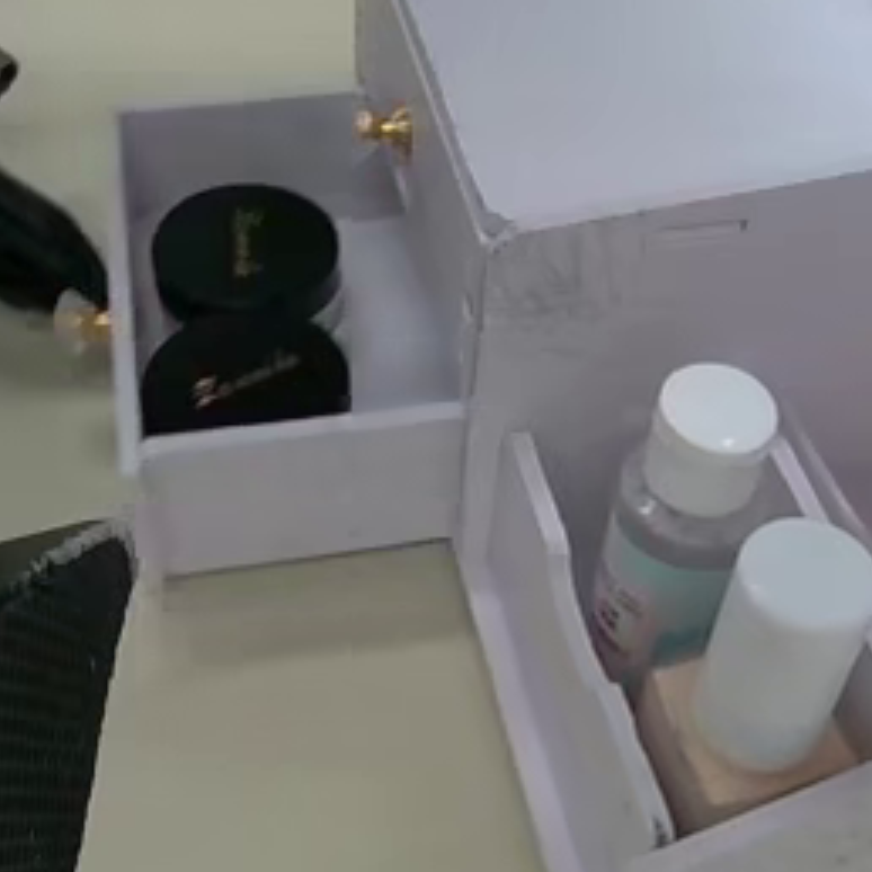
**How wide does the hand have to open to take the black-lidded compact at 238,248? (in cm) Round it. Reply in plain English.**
A gripper closing on the black-lidded compact at 238,248 needs an opening of about 5 cm.

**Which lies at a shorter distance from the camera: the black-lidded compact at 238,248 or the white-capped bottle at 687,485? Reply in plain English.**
Comparing the black-lidded compact at 238,248 and the white-capped bottle at 687,485, the smaller distance from the camera belongs to the white-capped bottle.

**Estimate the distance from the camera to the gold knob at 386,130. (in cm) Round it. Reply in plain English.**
The gold knob at 386,130 sits 34 cm from the camera.

